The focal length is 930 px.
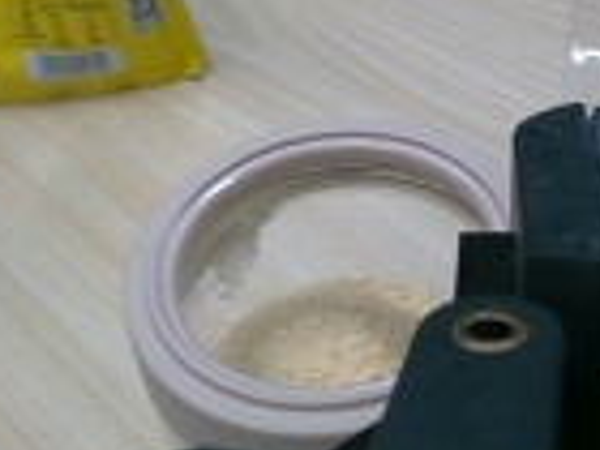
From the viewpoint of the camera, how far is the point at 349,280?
23.9 cm

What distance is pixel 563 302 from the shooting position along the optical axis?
0.08m

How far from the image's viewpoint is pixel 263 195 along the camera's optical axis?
0.21 metres

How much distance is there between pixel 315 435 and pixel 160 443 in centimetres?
12.3

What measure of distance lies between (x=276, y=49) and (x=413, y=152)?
204 mm

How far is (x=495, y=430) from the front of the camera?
6.3cm

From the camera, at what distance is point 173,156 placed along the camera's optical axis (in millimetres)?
354

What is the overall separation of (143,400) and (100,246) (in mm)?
66

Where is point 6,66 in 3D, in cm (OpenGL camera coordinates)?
(-10.6, 6.0, -37.2)

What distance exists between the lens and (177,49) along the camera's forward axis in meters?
0.37

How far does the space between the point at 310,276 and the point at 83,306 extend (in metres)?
0.10

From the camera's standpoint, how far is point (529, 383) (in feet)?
0.22

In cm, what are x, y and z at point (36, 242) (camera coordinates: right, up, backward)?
(-8.3, -0.4, -33.2)

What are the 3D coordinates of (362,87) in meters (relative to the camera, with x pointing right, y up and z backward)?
(0.025, 0.054, -0.370)

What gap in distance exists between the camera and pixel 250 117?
36.5 cm

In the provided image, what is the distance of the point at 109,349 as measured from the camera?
11.65 inches
